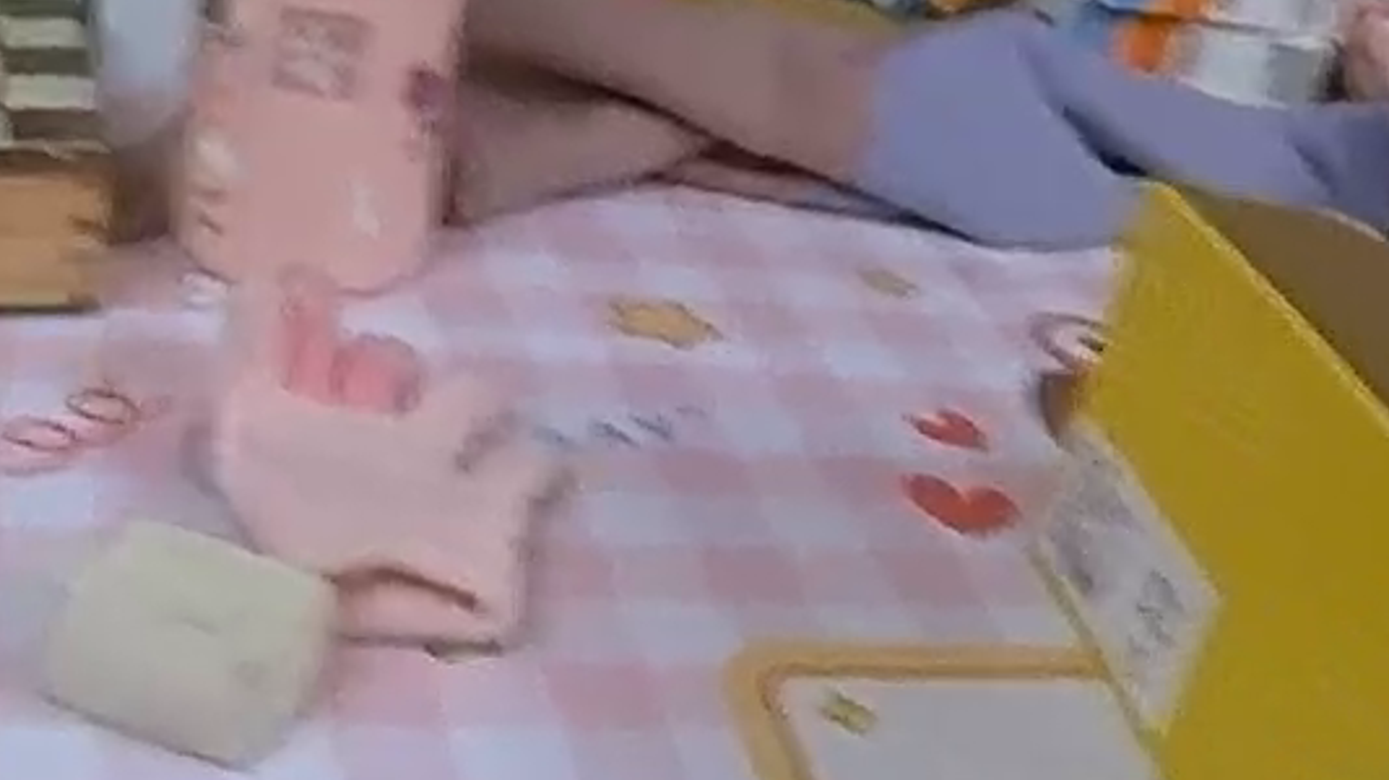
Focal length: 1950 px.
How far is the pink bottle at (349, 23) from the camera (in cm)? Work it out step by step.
Physical span ~ 7.5 cm
Edges: (219, 8), (460, 36)
Span in the image = sqrt((460 - 219)**2 + (36 - 8)**2) = 243 px
Depth = focal length * physical span / span in the image = 1950 * 7.5 / 243 = 60.2 cm
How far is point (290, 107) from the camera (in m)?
0.59
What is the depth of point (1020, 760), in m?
0.47
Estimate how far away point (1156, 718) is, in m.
0.47
